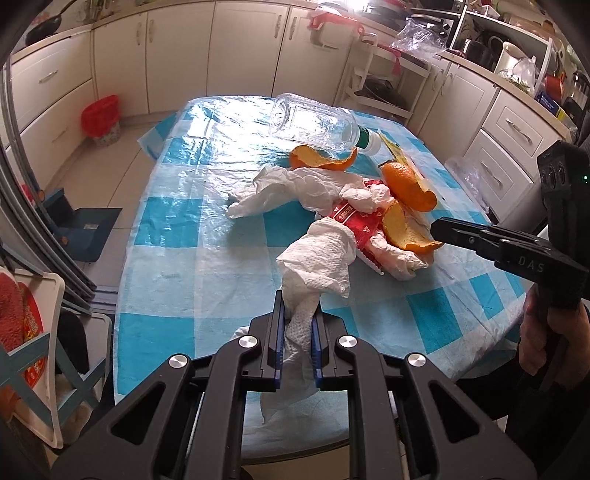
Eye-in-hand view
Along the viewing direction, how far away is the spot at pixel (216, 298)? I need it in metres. 0.144 metres
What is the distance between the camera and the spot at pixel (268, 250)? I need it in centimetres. 17.7 centimetres
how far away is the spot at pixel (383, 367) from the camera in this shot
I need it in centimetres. 6.9 centimetres
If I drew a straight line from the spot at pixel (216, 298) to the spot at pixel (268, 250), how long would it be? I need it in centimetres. 5.6 centimetres
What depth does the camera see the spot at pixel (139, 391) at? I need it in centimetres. 4.8 centimetres
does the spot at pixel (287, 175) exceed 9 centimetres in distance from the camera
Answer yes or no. yes
